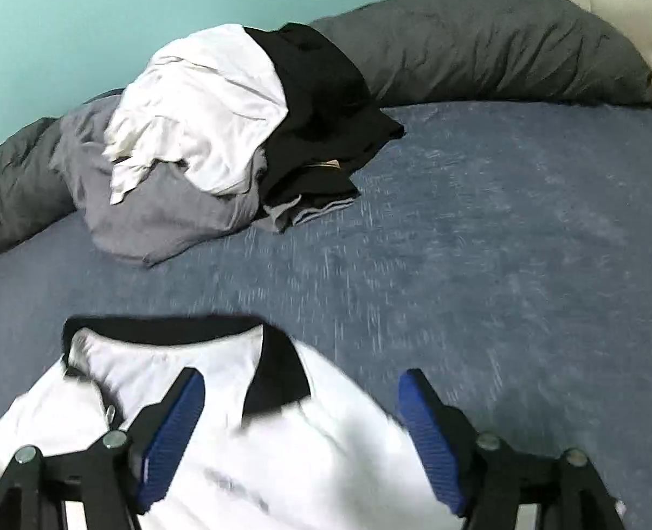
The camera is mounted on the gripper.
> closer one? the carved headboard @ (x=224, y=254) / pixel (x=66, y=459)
The camera can't see the carved headboard from here.
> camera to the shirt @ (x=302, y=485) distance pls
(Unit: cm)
19.4 cm.
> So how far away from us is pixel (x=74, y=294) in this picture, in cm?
39.5 cm.
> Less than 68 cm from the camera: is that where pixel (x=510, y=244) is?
Yes.
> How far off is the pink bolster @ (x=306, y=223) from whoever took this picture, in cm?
I can't see the pink bolster here.
